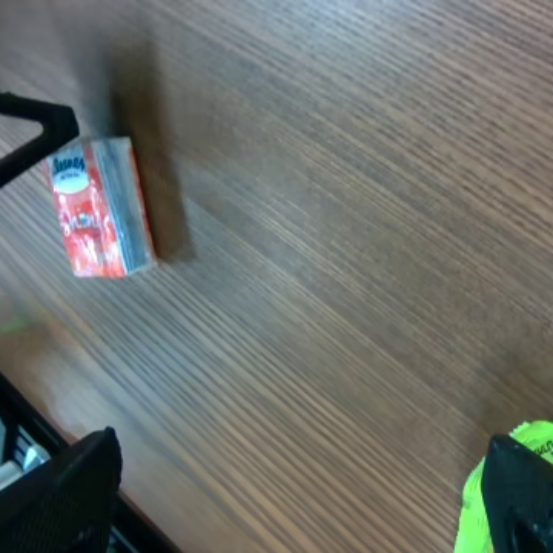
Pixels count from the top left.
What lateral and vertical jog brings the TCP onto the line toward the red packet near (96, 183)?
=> Left by 110 mm, up by 6 mm.
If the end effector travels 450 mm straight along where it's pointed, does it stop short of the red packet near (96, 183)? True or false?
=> False.
